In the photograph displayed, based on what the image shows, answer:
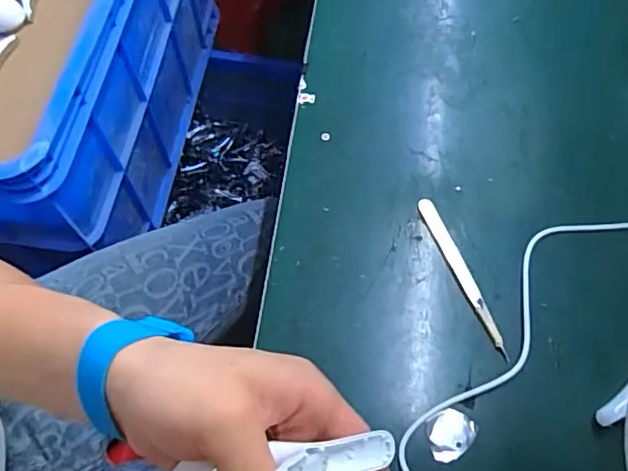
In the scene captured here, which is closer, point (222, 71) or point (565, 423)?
point (565, 423)

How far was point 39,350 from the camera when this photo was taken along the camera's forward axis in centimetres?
30.3

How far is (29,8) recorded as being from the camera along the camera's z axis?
2.450ft

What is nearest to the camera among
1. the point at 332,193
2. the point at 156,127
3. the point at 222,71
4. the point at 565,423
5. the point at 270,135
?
the point at 565,423

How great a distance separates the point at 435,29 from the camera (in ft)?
1.636

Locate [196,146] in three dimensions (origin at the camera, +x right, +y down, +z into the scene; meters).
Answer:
(-0.223, -0.169, 1.106)

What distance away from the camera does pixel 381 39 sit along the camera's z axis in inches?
19.46

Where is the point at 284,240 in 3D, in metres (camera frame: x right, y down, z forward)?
(-0.021, 0.003, 0.414)

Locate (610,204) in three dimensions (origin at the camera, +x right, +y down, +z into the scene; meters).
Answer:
(0.222, -0.024, 0.416)

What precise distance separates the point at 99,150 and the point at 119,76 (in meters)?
0.095

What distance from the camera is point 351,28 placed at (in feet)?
1.652

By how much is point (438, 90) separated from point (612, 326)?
22.7 cm

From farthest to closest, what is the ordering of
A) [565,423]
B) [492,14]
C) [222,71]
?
[222,71] > [492,14] > [565,423]

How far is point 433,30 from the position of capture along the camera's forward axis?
49.8 centimetres

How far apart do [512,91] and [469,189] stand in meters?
0.106

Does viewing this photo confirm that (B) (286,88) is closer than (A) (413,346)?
No

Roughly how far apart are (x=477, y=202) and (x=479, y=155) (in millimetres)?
41

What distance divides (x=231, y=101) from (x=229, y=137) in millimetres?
73

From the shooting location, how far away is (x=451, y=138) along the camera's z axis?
45.0cm

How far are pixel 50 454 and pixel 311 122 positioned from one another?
0.321m

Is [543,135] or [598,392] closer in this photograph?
[598,392]

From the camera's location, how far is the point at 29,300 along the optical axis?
32.0 cm

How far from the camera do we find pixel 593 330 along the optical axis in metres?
0.375
